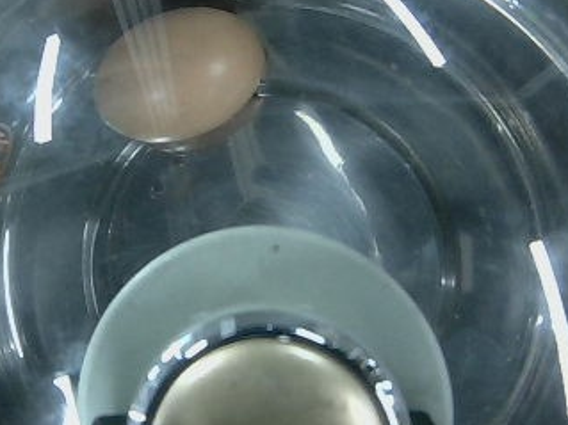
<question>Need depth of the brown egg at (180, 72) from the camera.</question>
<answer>Roughly 10.1 in</answer>
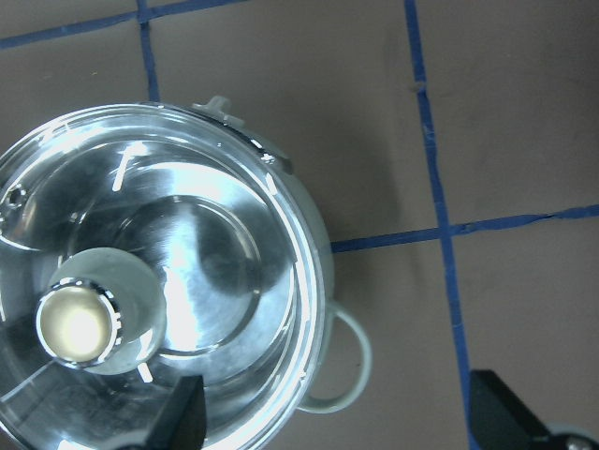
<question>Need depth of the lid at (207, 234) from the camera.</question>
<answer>Roughly 13.9 in</answer>
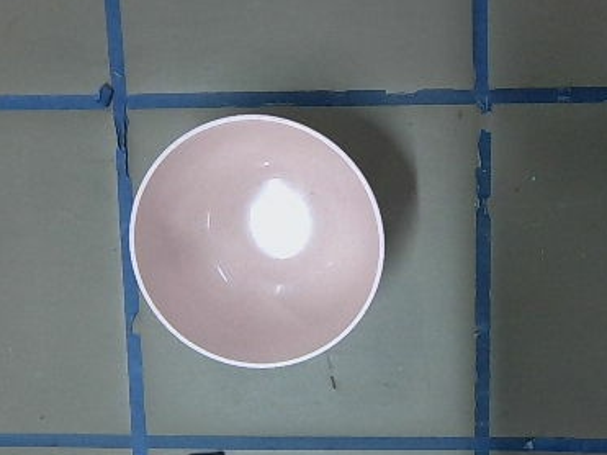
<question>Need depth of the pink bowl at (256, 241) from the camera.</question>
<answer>Roughly 20.0 in</answer>
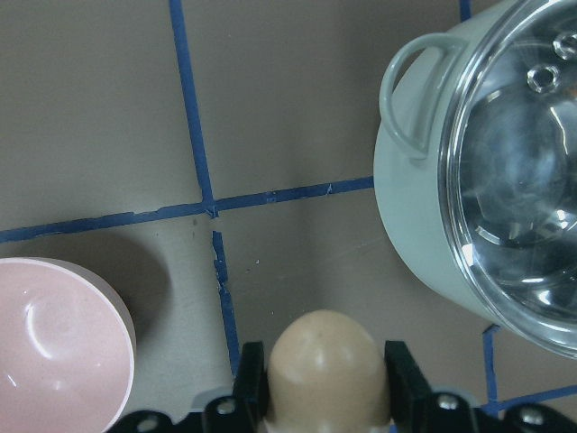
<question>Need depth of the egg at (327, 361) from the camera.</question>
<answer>Roughly 5.6 in</answer>
